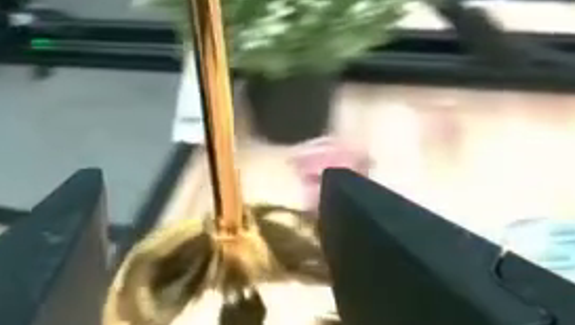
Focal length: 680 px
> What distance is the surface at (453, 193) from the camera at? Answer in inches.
18.7in.
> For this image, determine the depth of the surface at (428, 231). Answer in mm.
87mm.
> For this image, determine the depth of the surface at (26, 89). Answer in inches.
91.3in.
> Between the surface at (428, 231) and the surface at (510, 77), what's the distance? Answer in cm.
51.2cm.
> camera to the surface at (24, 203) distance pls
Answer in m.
1.802m.
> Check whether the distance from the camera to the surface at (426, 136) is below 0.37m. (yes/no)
No.
